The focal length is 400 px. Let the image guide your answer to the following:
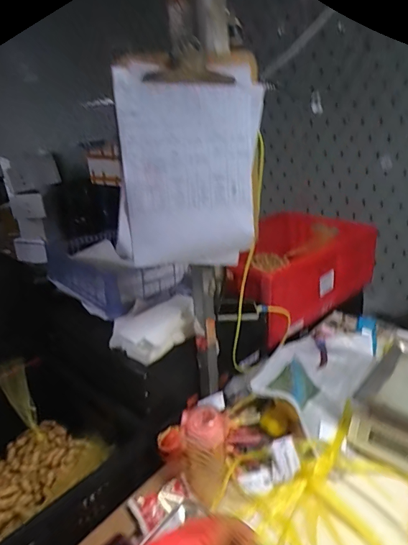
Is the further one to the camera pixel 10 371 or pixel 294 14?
pixel 10 371

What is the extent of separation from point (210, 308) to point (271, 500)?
1.180 feet

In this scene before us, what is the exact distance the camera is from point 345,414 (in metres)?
0.845

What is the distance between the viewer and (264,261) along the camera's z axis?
1420 mm

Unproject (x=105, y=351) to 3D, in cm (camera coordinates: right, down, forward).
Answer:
(-31.3, 25.4, 128.7)

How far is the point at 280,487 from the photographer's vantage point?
0.733 m

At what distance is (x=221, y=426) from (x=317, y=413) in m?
0.261

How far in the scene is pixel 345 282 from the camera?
1.285 metres

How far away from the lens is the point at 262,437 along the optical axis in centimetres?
83.7

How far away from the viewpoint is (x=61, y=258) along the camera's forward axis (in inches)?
43.75

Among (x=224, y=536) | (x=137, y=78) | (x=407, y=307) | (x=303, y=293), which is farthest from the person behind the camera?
(x=407, y=307)

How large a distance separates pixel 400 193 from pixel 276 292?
1.643 m

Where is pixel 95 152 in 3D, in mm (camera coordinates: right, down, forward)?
(-728, -805, 2697)

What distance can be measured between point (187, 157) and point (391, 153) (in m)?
1.995

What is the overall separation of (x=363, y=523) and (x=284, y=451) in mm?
170

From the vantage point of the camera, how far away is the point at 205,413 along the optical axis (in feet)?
2.254

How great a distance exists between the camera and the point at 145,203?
0.604 meters

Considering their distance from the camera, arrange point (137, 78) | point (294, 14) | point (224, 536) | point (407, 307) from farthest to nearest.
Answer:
point (407, 307)
point (294, 14)
point (137, 78)
point (224, 536)

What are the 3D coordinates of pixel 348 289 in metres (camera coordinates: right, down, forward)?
(0.463, 0.054, 1.295)

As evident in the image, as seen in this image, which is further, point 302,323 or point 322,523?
point 302,323

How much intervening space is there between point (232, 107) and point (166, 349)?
0.457m

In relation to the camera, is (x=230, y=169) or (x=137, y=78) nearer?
(x=137, y=78)

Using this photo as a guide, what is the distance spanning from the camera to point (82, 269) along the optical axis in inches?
43.51
